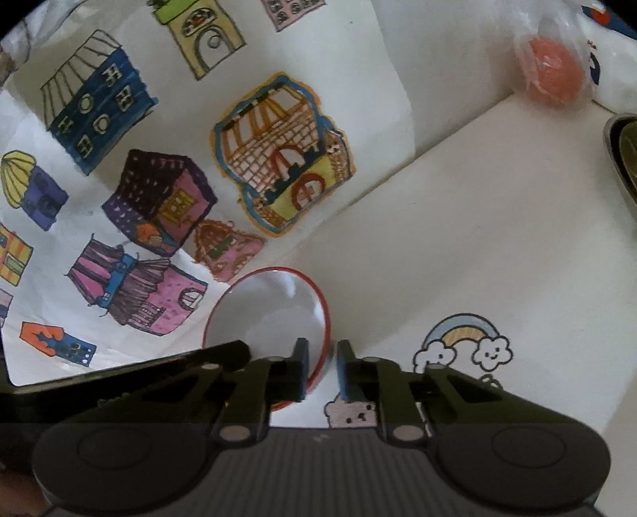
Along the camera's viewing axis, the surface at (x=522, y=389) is 124 millimetres out.
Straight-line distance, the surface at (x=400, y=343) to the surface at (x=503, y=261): 83 millimetres.
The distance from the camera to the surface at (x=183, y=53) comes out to 102 millimetres.
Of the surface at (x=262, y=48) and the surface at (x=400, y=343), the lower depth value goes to the surface at (x=262, y=48).
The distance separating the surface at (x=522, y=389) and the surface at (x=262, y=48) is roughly 231 millimetres.
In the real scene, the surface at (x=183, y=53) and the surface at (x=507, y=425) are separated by 189 millimetres, point to point.
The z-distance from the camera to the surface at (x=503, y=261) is 159 millimetres.
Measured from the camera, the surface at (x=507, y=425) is 51 millimetres away.
